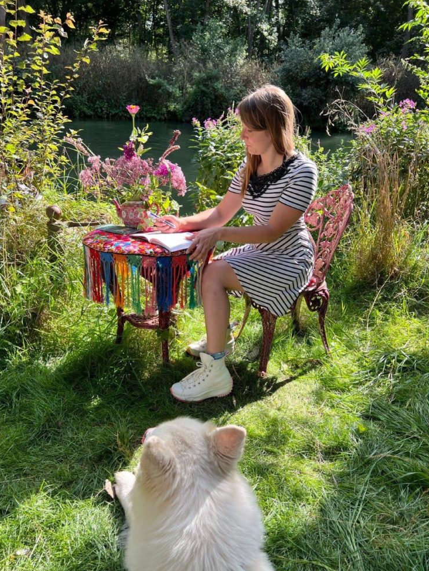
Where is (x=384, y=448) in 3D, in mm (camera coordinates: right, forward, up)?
(783, 2109, -750)

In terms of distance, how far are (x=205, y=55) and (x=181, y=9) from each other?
6320 mm

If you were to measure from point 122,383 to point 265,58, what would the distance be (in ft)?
68.2

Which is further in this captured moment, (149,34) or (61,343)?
(149,34)

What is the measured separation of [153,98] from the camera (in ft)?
56.7

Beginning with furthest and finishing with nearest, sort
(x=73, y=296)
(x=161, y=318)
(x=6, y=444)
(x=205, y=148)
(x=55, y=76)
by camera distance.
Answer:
1. (x=55, y=76)
2. (x=205, y=148)
3. (x=73, y=296)
4. (x=161, y=318)
5. (x=6, y=444)

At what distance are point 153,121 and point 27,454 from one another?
16483 millimetres

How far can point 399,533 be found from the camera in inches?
66.3

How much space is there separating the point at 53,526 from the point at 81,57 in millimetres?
3162

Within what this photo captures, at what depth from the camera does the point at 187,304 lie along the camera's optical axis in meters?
2.52

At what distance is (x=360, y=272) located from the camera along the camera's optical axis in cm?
363

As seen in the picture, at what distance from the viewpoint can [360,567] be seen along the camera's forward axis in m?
1.57

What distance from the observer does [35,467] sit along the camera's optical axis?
2035 millimetres

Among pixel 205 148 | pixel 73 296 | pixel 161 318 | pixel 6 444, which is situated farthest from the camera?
pixel 205 148

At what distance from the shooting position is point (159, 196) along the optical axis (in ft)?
8.63

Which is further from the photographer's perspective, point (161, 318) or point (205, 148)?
point (205, 148)

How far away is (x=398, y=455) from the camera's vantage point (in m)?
2.03

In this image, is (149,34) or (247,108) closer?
(247,108)

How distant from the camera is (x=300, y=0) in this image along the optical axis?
77.8ft

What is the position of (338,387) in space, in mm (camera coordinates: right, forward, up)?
(715, 2629, -587)

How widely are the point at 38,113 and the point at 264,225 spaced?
2.10 meters

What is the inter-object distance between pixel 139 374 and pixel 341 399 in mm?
1150

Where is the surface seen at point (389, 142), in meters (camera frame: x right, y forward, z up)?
(1.48, 3.87, 1.22)
